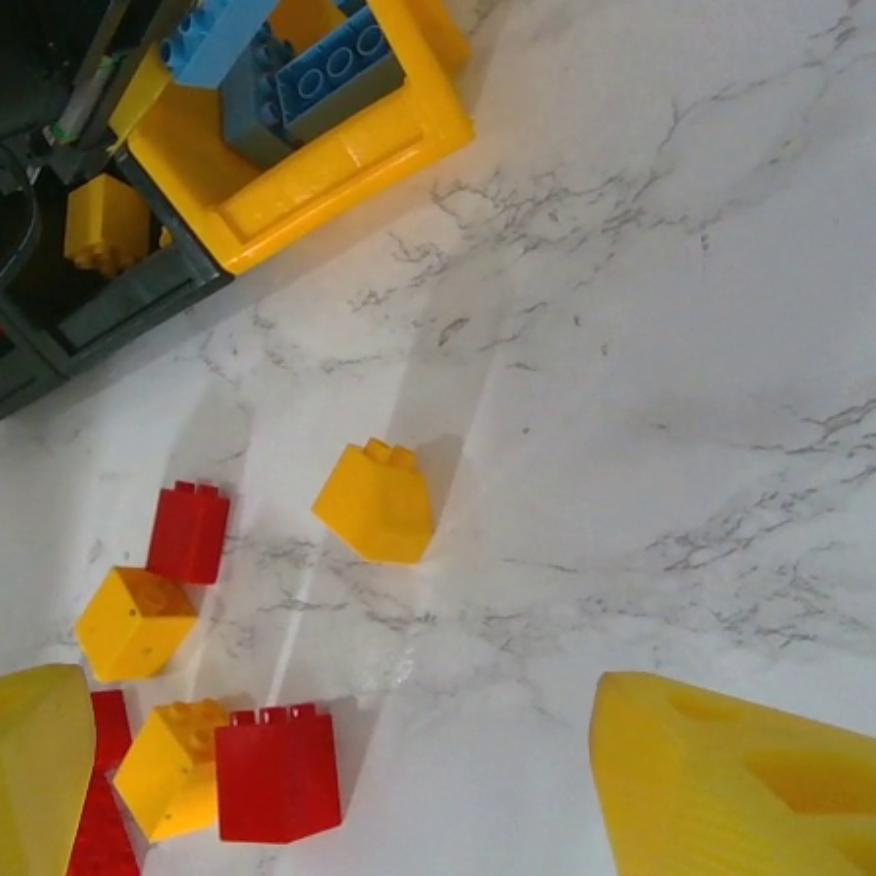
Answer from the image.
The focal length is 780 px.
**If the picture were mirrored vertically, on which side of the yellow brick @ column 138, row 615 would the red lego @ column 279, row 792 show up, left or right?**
Right.

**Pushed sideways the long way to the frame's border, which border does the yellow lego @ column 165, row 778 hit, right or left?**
Right.

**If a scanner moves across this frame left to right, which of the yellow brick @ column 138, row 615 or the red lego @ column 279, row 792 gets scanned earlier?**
The yellow brick.

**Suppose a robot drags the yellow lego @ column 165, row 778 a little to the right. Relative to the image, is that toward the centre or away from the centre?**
Toward the centre.

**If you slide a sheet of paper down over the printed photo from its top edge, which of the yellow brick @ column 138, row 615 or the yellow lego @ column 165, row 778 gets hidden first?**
The yellow brick.

